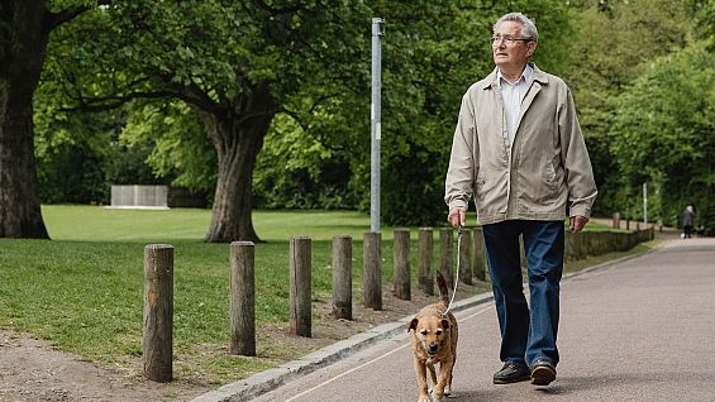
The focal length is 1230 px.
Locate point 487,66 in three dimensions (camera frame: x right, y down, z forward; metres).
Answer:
(3.34, -3.46, 31.71)

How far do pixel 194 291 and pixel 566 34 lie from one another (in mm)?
26976

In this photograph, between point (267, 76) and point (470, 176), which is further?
point (267, 76)

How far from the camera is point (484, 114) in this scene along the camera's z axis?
766cm

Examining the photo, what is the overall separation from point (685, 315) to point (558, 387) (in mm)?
5781

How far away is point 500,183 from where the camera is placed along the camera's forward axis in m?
7.57

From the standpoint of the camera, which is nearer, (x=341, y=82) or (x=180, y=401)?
(x=180, y=401)

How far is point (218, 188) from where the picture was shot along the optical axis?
95.4 ft

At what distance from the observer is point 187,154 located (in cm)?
4779

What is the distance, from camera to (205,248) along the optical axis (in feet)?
72.7

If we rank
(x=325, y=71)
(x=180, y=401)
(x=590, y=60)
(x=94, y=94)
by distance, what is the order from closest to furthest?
(x=180, y=401)
(x=325, y=71)
(x=94, y=94)
(x=590, y=60)

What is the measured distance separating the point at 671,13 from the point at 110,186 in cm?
3611

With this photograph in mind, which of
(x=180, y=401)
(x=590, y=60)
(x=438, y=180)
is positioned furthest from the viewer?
(x=590, y=60)

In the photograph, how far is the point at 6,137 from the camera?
22747mm

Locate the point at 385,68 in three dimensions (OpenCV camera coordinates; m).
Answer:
(0.58, -2.75, 25.59)

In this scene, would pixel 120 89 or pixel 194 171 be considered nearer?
pixel 120 89

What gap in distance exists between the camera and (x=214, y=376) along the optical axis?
28.2 ft

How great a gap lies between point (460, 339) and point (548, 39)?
2739cm

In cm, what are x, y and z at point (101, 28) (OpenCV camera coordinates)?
(-480, -324, 2286)

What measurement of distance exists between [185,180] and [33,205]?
31.6 meters

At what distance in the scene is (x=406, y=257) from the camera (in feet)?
48.4

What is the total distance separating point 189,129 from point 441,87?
10.5 m

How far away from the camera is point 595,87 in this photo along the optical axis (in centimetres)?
6790
